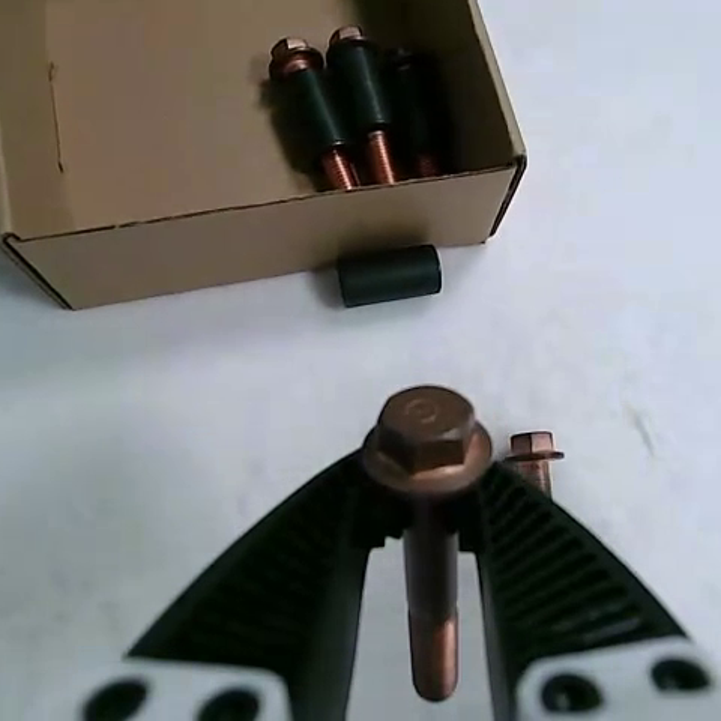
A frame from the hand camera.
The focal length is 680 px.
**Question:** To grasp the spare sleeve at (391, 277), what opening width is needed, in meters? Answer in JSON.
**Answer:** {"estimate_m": 0.022}

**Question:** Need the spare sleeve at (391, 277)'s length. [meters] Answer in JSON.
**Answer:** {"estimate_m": 0.044}

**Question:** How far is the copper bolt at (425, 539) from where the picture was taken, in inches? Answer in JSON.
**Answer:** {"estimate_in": 4.8}

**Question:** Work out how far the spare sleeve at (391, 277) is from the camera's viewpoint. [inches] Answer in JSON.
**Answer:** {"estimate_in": 11.2}

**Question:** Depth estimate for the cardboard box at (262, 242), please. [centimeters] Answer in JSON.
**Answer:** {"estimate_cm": 26.7}

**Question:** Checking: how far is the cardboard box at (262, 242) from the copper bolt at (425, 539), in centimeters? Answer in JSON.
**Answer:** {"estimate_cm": 17.9}

